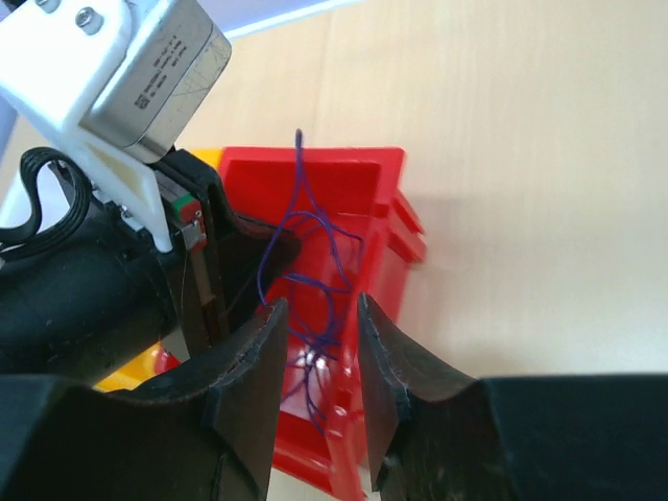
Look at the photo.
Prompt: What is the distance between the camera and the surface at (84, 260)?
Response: 13.6 centimetres

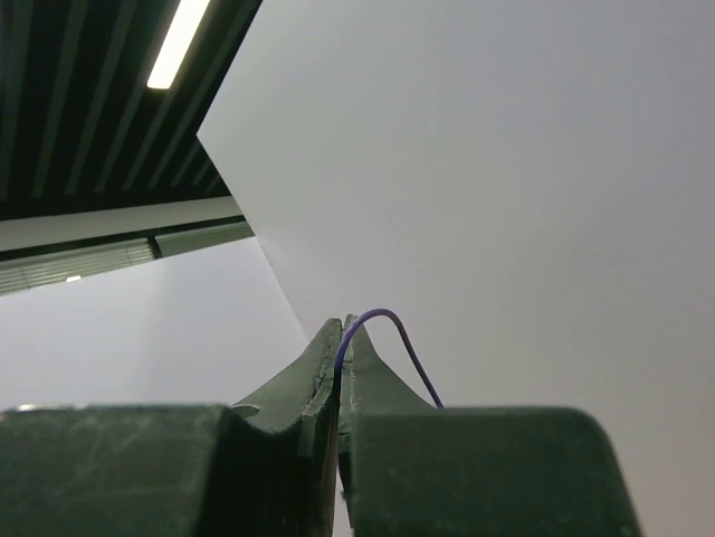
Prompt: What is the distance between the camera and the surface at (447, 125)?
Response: 54.7 centimetres

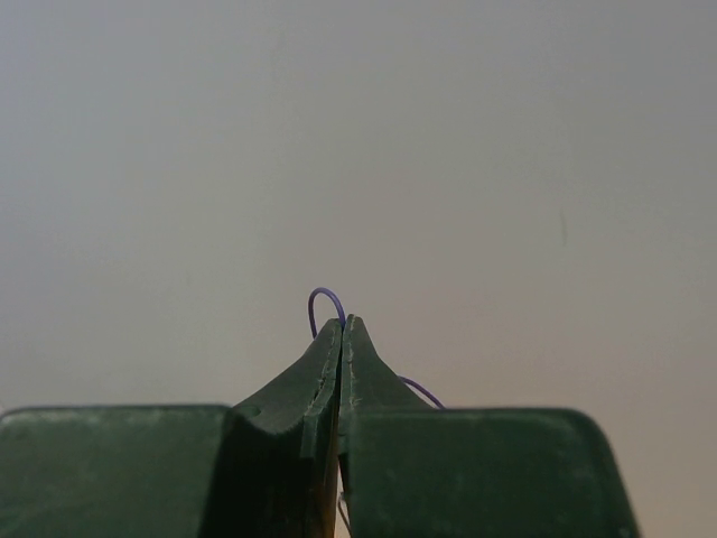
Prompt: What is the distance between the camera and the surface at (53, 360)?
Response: 48.9 centimetres

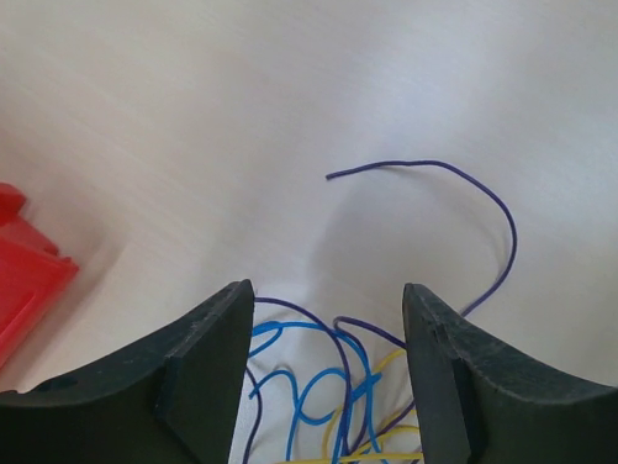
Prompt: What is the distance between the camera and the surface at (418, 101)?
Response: 21.2 centimetres

